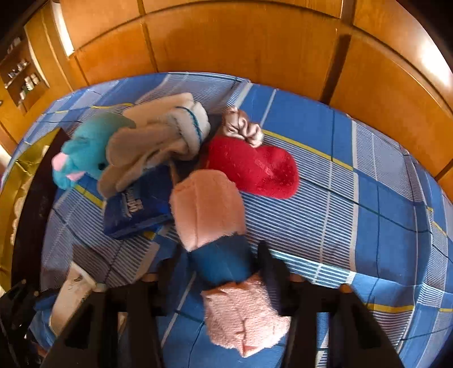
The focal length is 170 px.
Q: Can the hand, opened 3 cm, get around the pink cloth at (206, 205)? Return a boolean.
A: false
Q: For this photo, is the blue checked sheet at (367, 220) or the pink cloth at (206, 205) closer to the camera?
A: The pink cloth sits closer.
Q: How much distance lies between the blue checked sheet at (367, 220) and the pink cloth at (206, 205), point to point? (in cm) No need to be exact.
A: About 17 cm, straight-line.
